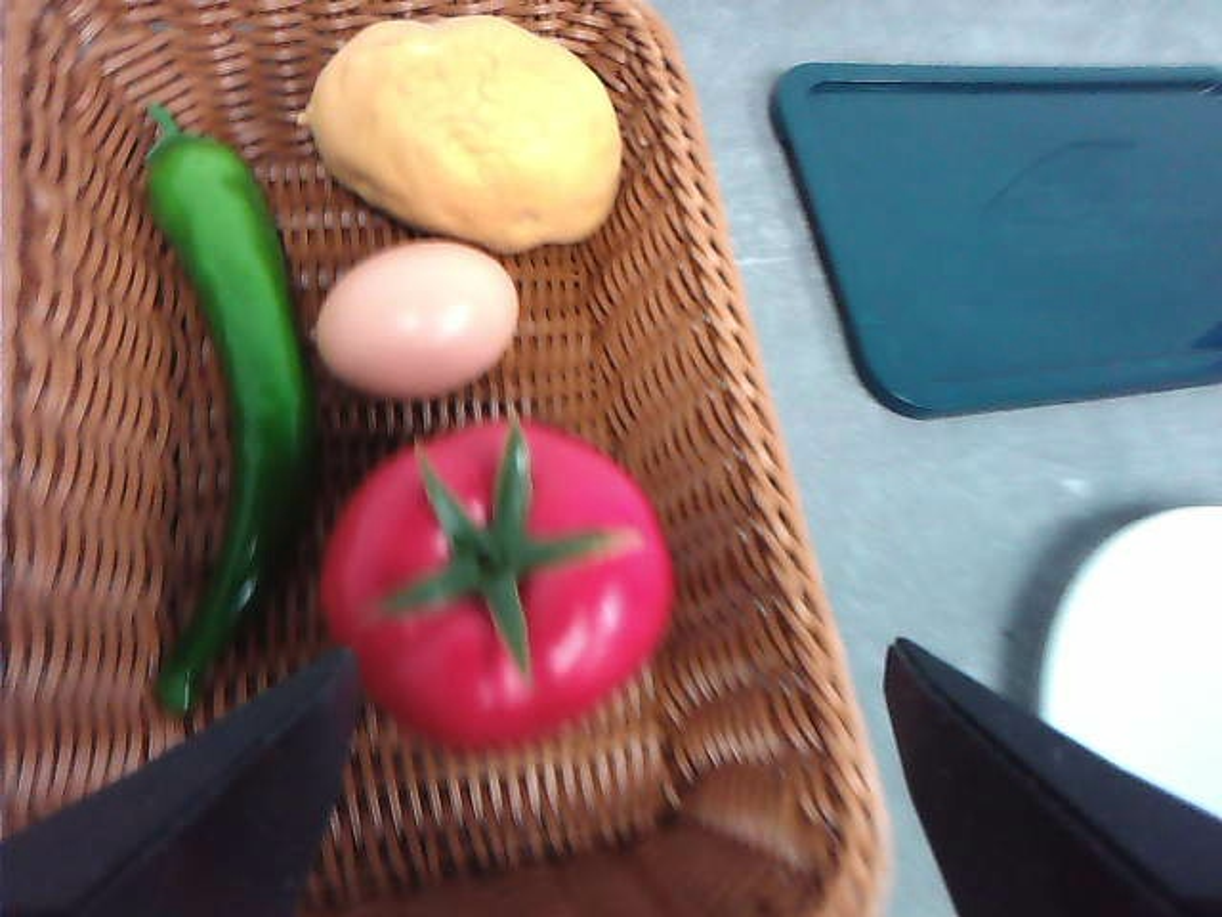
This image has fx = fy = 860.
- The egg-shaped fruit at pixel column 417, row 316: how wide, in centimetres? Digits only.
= 5.7
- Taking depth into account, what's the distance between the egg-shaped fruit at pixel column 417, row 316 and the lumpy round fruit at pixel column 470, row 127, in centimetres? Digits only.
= 5.8
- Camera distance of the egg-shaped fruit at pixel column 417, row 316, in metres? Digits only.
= 0.249
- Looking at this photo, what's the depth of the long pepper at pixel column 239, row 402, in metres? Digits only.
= 0.241
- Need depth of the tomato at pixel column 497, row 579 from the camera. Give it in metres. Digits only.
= 0.192
